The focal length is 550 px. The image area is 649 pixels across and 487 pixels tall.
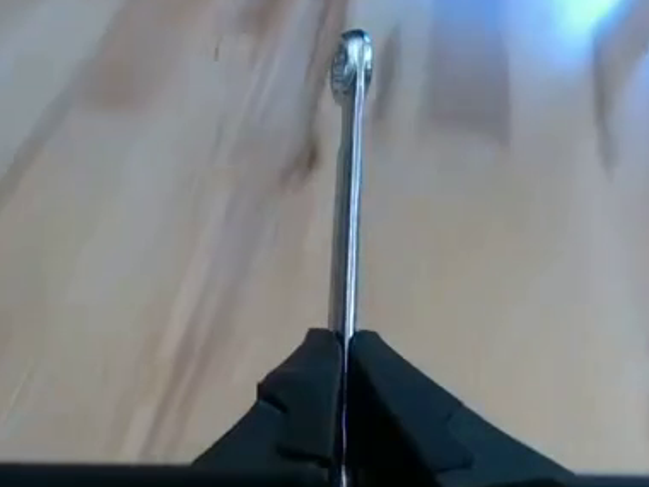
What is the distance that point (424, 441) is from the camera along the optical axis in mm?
64

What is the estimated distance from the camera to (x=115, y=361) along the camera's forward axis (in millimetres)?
193

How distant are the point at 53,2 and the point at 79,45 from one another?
0.161 feet

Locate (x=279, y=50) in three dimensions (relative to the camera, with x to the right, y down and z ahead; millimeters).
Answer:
(-26, -108, 311)

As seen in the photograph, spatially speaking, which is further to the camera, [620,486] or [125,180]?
[125,180]

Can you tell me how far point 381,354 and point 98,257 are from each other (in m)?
0.163

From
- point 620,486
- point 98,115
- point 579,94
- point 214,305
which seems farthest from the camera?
point 579,94

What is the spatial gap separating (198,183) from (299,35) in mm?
126

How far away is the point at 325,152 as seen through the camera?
10.46 inches

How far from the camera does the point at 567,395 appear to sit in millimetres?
205

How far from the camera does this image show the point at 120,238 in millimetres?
225

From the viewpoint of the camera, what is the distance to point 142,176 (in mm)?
246

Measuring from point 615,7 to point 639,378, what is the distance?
0.258 meters

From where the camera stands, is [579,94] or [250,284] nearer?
[250,284]

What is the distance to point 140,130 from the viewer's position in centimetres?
26.4

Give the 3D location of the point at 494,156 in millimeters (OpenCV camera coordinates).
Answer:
(81, -42, 275)

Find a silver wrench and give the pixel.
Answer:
(350, 188)

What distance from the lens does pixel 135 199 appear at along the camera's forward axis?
238mm
